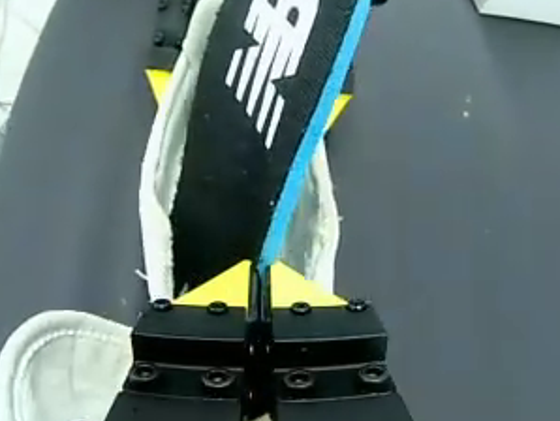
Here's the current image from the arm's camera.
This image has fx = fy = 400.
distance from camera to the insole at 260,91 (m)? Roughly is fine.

0.12 m

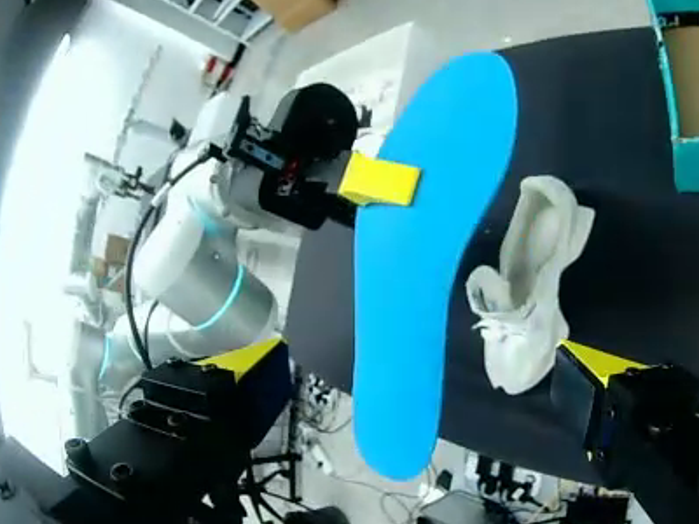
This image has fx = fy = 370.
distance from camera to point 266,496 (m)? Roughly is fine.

2.29 m

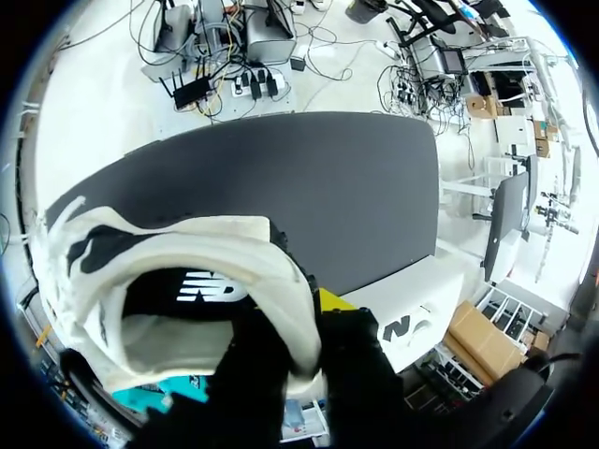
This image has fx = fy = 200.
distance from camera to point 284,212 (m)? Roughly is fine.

0.36 m

